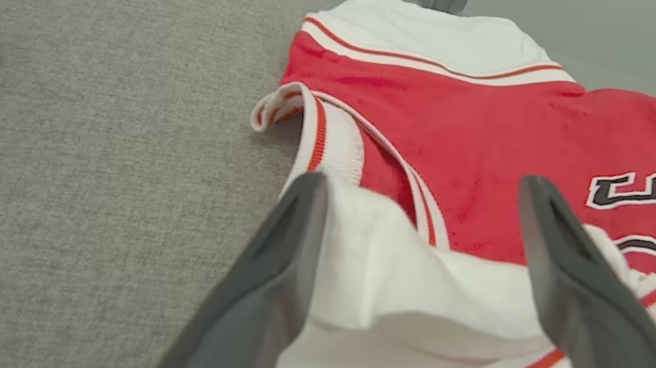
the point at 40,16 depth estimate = 22.6 centimeters
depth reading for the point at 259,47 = 24.6 centimeters
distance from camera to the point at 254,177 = 19.0 centimeters
